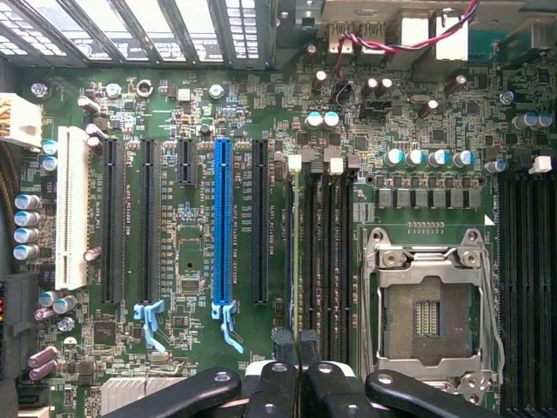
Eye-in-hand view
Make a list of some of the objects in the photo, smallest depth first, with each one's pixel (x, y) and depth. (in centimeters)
- white plastic power connector: [20, 119], 17.8 cm
- white plastic power connector: [71, 231], 18.3 cm
- green computer motherboard: [315, 180], 19.2 cm

